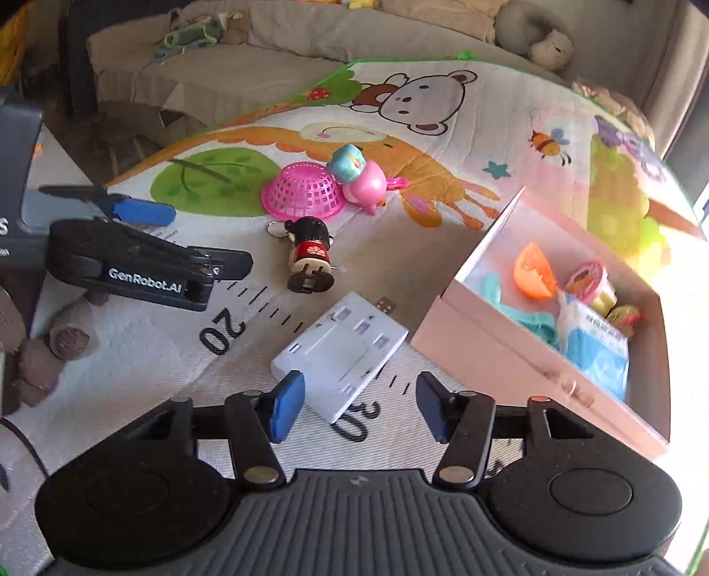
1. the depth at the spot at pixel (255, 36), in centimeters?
121.5 centimeters
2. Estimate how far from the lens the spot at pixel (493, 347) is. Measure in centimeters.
18.0 centimeters
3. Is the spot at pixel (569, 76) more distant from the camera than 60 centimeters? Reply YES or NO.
YES
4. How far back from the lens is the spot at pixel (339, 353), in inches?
7.6 inches
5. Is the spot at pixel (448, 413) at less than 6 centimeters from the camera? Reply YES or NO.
NO
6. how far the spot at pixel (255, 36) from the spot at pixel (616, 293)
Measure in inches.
71.1 inches
